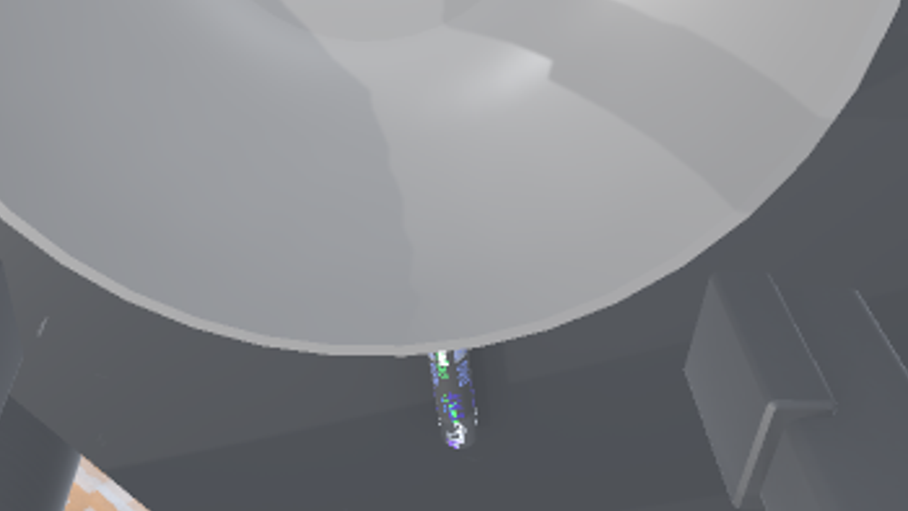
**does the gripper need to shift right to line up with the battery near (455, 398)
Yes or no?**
yes

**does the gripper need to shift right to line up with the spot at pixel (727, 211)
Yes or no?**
yes

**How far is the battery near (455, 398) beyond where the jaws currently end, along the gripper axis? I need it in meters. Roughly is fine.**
0.11 meters

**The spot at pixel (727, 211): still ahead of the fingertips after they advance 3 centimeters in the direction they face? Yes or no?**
yes

